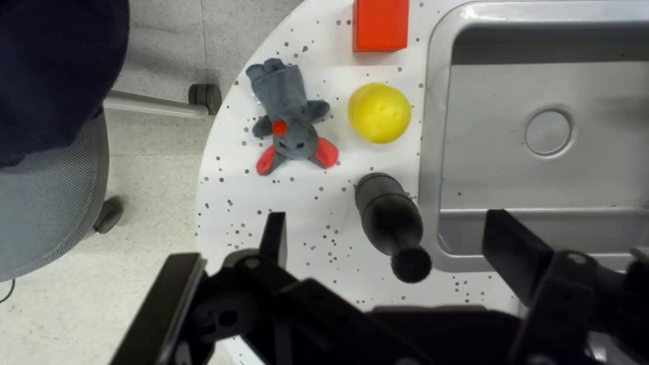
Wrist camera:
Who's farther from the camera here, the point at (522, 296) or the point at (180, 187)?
The point at (180, 187).
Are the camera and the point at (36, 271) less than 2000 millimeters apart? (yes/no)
Yes.
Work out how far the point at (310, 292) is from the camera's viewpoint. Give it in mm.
Approximately 93 millimeters.
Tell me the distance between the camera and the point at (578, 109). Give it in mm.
Approximately 309 millimeters.
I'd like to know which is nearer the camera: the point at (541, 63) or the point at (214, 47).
The point at (541, 63).
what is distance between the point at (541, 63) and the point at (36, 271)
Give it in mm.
Approximately 1058 millimeters.
